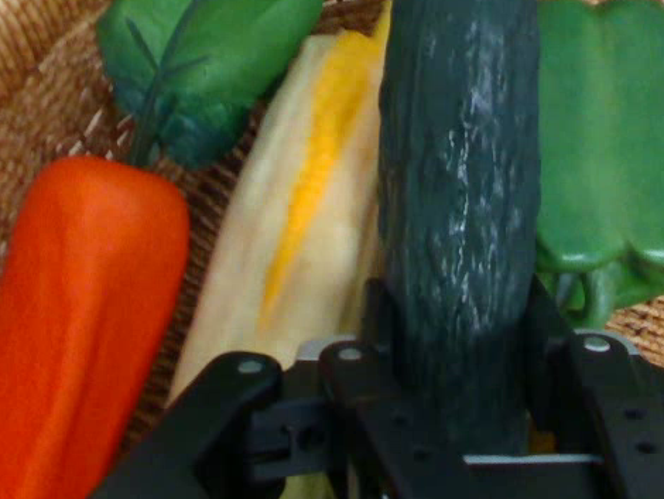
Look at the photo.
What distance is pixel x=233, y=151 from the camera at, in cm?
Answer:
Estimated at 25.6 cm.
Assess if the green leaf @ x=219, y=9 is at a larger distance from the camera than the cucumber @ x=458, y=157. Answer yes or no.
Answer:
yes
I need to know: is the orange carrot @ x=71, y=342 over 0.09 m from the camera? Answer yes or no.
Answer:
yes
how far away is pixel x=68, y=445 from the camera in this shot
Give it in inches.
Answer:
8.2 in, roughly.
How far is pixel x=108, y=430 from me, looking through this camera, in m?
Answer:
About 0.215 m from the camera.
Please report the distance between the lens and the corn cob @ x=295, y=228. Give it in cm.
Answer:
20.5 cm, roughly.
